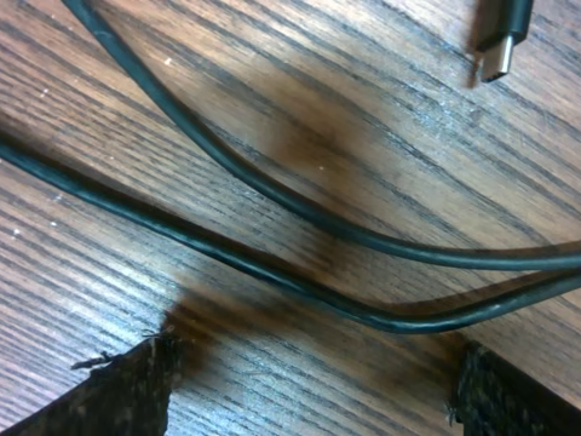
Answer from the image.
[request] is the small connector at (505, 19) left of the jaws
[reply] no
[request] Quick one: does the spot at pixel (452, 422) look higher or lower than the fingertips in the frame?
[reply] lower
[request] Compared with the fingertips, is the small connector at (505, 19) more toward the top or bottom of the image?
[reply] top
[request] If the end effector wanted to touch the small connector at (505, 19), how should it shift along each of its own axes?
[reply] right: 0.037 m, up: 0.074 m, forward: 0.015 m
